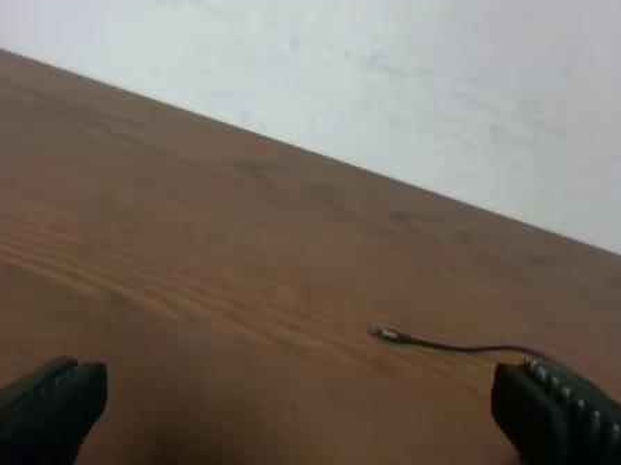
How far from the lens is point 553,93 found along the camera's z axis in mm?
575

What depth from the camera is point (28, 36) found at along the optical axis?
56.6 cm

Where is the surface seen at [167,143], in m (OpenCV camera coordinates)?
(-0.171, -0.106, 0.535)

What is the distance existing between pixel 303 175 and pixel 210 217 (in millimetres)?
166

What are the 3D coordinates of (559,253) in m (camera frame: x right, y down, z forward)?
(0.351, 0.029, 0.639)

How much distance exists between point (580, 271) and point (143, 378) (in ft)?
1.89

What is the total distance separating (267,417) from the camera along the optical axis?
0.30 meters

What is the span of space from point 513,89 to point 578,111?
3.75 inches

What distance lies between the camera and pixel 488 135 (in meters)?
0.61

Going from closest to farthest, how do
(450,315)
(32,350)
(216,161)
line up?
1. (32,350)
2. (450,315)
3. (216,161)

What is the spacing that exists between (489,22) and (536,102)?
12.3 cm

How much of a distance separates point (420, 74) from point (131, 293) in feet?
1.41

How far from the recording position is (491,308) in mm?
480

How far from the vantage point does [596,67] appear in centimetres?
55.7

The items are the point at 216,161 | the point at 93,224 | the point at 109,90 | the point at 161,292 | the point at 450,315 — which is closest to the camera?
the point at 161,292

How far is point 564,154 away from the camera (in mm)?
620

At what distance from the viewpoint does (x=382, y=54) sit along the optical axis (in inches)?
21.81

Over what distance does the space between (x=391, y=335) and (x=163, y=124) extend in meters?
0.38

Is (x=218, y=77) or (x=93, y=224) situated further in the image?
(x=218, y=77)

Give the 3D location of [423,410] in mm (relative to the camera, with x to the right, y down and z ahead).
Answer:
(87, 137, 350)

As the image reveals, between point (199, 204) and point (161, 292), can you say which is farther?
point (199, 204)

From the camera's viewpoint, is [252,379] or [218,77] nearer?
[252,379]

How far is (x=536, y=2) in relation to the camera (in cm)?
51.9
